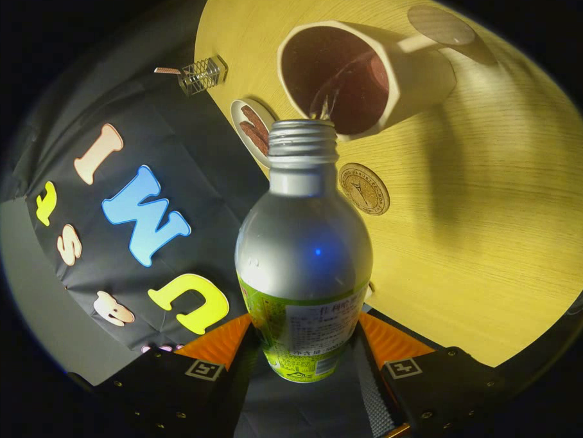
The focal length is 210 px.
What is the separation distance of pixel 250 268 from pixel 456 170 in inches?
8.46

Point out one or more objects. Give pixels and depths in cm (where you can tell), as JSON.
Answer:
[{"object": "cream mug", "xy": [366, 78]}, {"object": "clear ribbed holder", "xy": [201, 74]}, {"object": "small white dish", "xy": [252, 129], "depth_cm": 45.5}, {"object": "round brown coaster", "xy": [364, 188], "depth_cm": 32.0}, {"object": "wooden table", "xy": [498, 216]}, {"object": "silver metal bottle", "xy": [303, 248], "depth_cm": 7.3}]

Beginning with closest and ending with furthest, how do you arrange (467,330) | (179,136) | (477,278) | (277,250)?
(277,250)
(477,278)
(467,330)
(179,136)

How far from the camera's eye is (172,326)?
72.9cm

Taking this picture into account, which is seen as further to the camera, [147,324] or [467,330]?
[147,324]

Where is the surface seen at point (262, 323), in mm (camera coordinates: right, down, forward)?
(-16, 60, 94)

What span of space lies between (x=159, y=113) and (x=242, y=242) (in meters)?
0.88

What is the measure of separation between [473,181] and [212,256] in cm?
79.3

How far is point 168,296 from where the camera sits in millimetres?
717

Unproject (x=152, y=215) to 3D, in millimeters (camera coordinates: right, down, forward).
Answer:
(-530, -23, 677)

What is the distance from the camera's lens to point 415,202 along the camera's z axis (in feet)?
0.81

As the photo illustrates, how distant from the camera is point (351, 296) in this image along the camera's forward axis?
8.1cm

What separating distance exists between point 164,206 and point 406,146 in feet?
2.54

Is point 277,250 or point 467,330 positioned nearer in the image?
point 277,250

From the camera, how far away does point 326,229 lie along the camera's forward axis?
76 mm

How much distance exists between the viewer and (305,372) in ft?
0.35

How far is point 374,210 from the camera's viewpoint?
0.34 m

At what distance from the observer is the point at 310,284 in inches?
2.88
